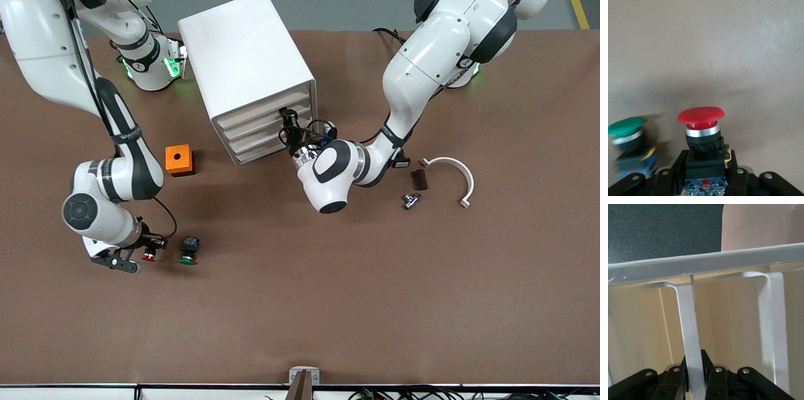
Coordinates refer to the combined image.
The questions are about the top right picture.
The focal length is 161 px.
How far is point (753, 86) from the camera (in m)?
0.199
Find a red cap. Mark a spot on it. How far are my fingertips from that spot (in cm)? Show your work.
Where the fingertips would meet: at (707, 158), depth ≈ 16.4 cm
Red cap: at (700, 115), depth ≈ 13.1 cm
Forward = object depth − fingertip depth = 13.1 − 16.4 = -3.3 cm
Right of the fingertips ≈ -0.3 cm
Down from the fingertips ≈ -4.7 cm
Total distance = √(forward² + right² + down²) = √((-3.3)² + (-0.3)² + (-4.7)²) = 5.8 cm
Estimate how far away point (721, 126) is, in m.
0.208
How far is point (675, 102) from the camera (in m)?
0.202
